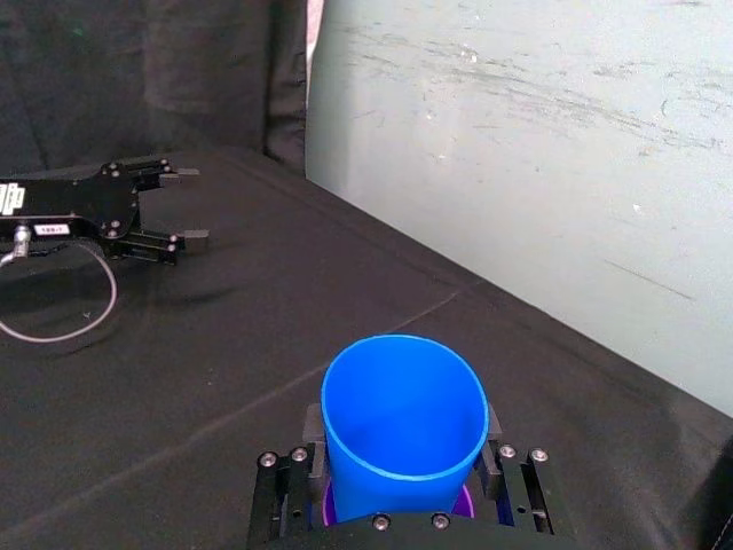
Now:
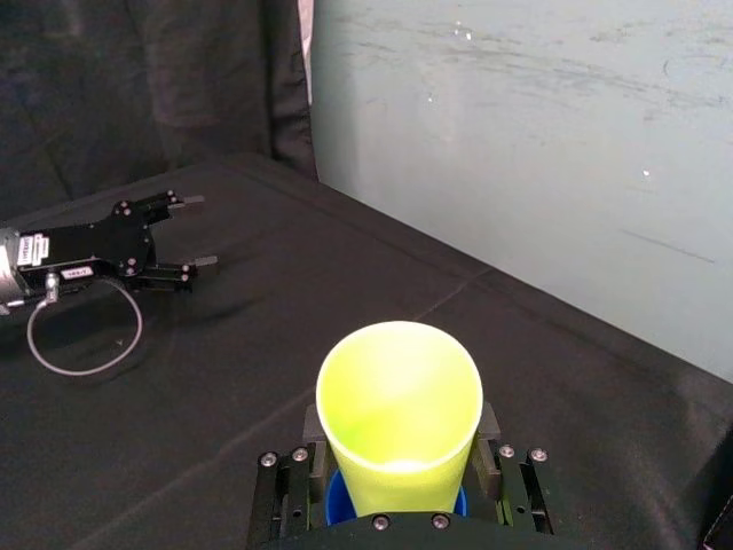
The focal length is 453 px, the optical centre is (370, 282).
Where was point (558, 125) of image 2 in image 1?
[554, 153]
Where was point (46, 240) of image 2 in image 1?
[21, 190]
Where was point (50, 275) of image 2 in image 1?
[22, 228]
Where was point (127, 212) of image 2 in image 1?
[116, 174]
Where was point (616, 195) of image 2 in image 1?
[605, 226]
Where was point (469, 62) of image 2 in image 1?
[471, 84]
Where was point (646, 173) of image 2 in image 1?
[637, 208]
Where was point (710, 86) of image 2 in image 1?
[704, 128]
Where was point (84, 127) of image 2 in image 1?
[71, 96]
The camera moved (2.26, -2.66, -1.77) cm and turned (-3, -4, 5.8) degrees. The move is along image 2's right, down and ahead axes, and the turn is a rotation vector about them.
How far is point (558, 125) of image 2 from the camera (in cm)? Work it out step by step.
Match in image 1: (554, 153)
Lens distortion: small
Corrected for the turn = (554, 153) rotated by (3, 4, -5.8) degrees = (580, 102)
Parallax in y = 102 − 125 = -23 px
Pixels from centre = 102 − 282 = -180 px
Depth = (focal length × move down − pixels from centre × move ahead) / parallax = (453 × (-2.66) − (-180) × (-1.77)) / (-23) = (-1204.98 − 318.6) / (-23) = -1523.58 / (-23) = 66.2 cm
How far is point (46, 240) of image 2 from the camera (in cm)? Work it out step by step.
Match in image 1: (21, 190)
Lens distortion: small
Corrected for the turn = (21, 190) rotated by (3, 4, -5.8) degrees = (58, 203)
Parallax in y = 203 − 240 = -37 px
Pixels from centre = 203 − 282 = -79 px
Depth = (focal length × move down − pixels from centre × move ahead) / parallax = (453 × (-2.66) − (-79) × (-1.77)) / (-37) = (-1204.98 − 139.83) / (-37) = -1344.81 / (-37) = 36.3 cm
